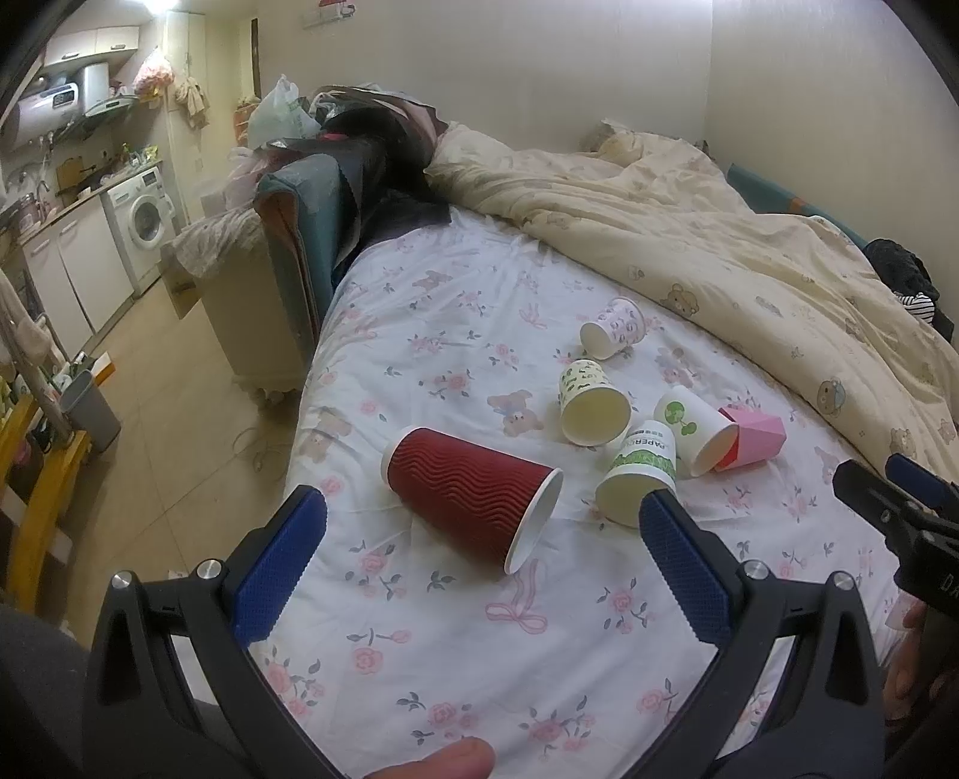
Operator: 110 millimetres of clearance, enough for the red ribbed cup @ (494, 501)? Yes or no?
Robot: yes
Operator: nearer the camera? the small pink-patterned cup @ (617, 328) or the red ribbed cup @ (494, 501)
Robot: In this photo, of the small pink-patterned cup @ (617, 328) and the red ribbed cup @ (494, 501), the one closer to the camera is the red ribbed cup.
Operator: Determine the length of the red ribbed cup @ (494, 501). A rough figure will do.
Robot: The actual length of the red ribbed cup @ (494, 501) is close to 141 millimetres.
